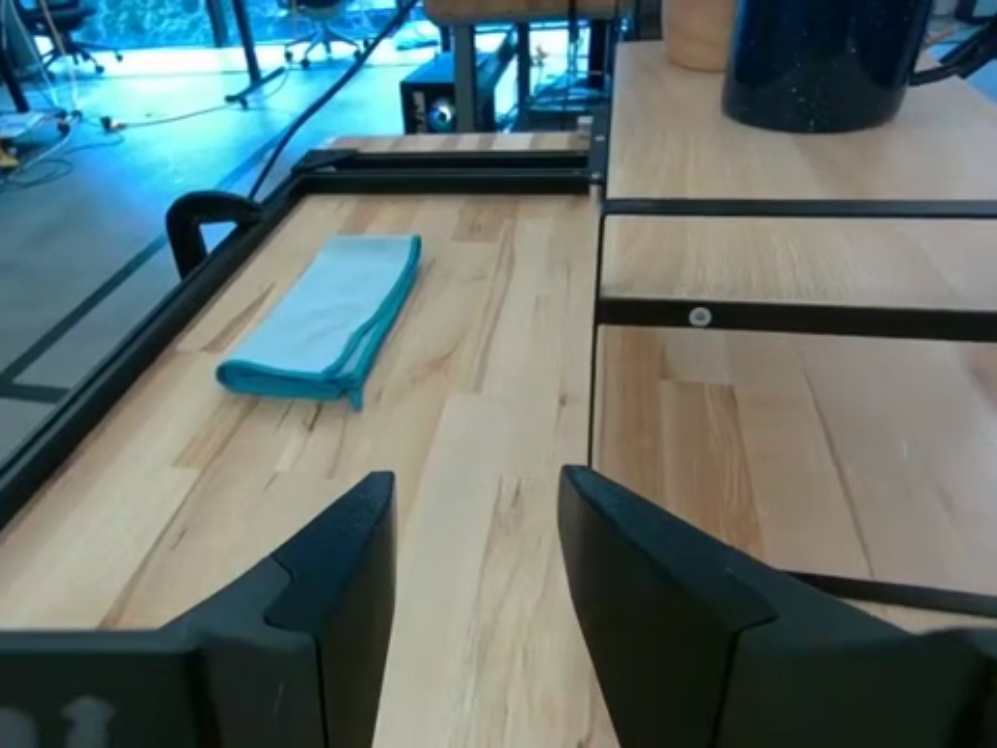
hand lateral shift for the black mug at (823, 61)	right by 191 mm
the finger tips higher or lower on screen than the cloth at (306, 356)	lower
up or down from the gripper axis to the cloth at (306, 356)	down
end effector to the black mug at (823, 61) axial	264 mm
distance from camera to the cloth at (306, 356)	460 mm
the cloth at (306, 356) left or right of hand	left
